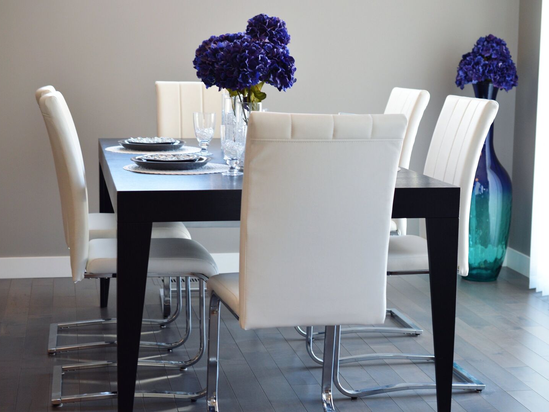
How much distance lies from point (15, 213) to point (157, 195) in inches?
88.1

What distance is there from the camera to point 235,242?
415cm

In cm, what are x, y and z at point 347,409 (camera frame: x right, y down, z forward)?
(25, 70, 236)

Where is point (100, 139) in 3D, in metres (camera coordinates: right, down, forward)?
(-0.86, -0.33, 3.39)

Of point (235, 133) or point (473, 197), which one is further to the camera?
point (473, 197)

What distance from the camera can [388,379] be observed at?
2.59 metres

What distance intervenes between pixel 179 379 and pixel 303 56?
7.17 feet

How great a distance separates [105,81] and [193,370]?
1888 millimetres

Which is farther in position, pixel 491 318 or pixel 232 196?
pixel 491 318

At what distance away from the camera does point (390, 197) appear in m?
1.88

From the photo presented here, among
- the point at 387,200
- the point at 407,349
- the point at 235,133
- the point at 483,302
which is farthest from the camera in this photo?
the point at 483,302

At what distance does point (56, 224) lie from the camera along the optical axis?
389 cm

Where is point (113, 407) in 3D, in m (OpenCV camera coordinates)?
(-0.55, 0.68, 2.33)

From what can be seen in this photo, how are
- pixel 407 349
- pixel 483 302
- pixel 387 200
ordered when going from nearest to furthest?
pixel 387 200
pixel 407 349
pixel 483 302

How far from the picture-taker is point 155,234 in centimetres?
281

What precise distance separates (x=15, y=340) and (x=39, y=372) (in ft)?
1.25

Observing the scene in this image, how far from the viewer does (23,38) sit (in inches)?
145

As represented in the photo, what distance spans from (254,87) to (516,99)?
97.0 inches

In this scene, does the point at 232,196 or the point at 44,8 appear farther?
the point at 44,8

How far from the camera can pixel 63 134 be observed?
2.26 meters

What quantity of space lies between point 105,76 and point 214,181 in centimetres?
198

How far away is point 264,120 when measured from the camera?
1.71 meters

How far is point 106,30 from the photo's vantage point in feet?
12.4
